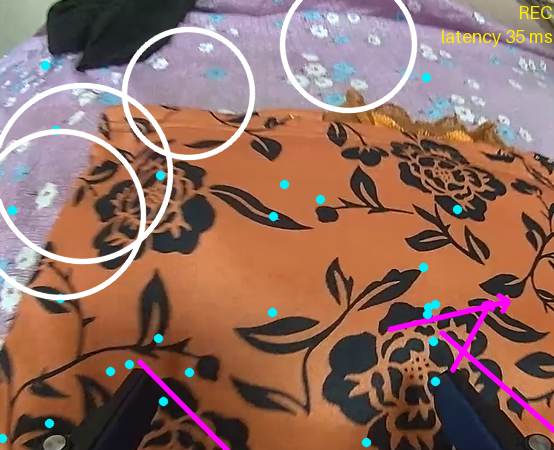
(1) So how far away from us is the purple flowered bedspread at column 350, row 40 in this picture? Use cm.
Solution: roughly 40.0 cm
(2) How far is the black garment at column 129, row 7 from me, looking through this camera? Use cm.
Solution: roughly 39.1 cm
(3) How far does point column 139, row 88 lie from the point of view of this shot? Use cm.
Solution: roughly 32.8 cm
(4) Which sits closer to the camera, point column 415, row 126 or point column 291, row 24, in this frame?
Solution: point column 415, row 126
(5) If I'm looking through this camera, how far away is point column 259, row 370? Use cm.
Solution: roughly 11.9 cm
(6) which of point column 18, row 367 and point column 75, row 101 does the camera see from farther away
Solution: point column 75, row 101
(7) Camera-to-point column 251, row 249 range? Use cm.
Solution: roughly 14.9 cm
